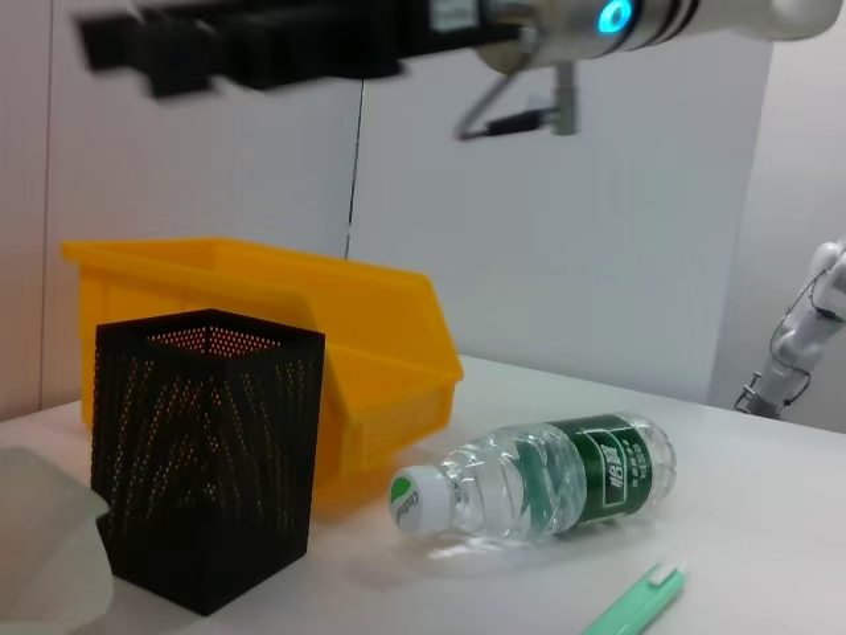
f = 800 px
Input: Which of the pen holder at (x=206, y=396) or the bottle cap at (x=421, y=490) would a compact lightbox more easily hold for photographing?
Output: the bottle cap
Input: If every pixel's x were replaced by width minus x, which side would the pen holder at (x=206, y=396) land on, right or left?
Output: right
